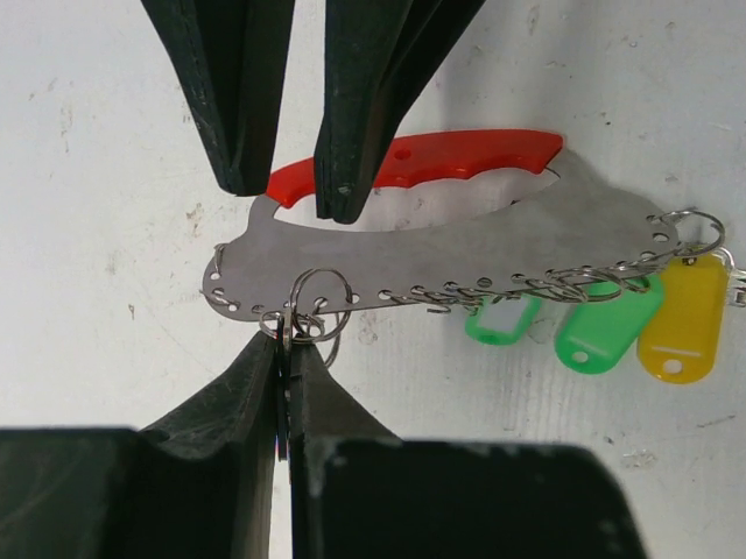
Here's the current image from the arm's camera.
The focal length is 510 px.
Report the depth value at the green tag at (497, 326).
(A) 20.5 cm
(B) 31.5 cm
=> A
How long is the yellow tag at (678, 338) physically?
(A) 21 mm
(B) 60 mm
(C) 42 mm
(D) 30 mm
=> C
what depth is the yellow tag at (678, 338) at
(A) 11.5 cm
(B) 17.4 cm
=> B
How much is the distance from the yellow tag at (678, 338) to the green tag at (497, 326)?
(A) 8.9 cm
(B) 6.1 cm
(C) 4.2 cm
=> B
